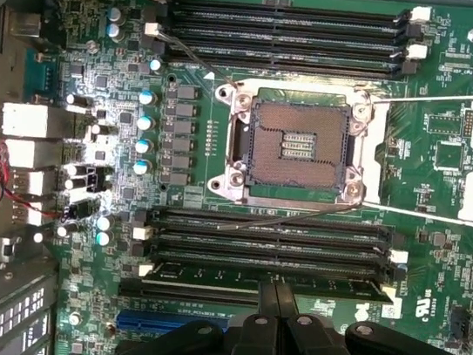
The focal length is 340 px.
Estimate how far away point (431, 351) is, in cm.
8.7
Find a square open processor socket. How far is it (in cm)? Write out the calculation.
Location: (291, 140)
Endpoints: (249, 141), (346, 149)
Apparent span = √((346 - 249)² + (149 - 141)²) = 97 px
True span ≈ 5.9 cm
Depth = focal length × true span / apparent span = 340 × 5.9 / 97 = 20.7 cm
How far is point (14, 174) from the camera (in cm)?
19.7
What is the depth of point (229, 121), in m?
0.204
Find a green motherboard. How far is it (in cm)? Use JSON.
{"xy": [441, 154], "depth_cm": 20.7}
